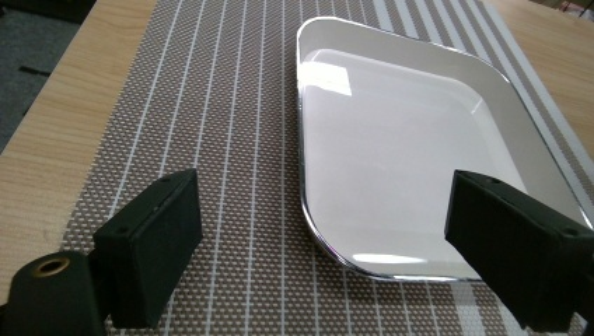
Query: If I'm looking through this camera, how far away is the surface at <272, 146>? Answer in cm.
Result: 14.4 cm
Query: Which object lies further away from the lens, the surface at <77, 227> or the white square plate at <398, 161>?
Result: the white square plate at <398, 161>
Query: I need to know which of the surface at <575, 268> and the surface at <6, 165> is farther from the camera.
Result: the surface at <6, 165>
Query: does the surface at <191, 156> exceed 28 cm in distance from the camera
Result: no
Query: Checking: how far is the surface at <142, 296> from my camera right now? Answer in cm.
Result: 6.1 cm
